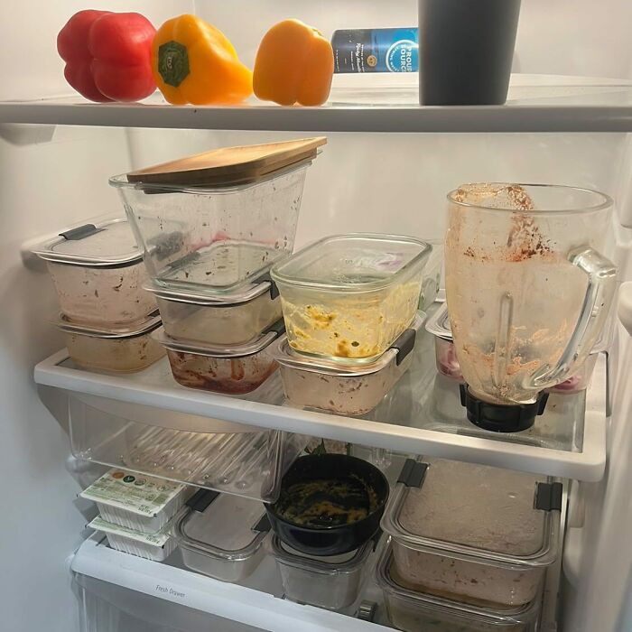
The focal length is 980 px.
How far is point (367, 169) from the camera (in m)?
1.077
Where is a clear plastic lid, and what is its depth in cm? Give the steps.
Pixel: (474, 511)
Endpoints: (393, 500), (559, 524)
Span in the image = sqrt((559 - 393)^2 + (524 - 500)^2) = 168 px
Real span ≈ 16.2 cm
Depth = focal length * real span / span in the image = 980 * 16.2 / 168 = 94.5 cm
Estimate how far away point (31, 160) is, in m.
0.962
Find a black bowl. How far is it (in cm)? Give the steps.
Pixel: (339, 532)
Endpoints: (290, 545), (371, 465)
Span in the image = sqrt((371 - 290)^2 + (545 - 465)^2) = 114 px
Real span ≈ 11.3 cm
Depth = focal length * real span / span in the image = 980 * 11.3 / 114 = 97.1 cm
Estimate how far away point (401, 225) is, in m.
1.084
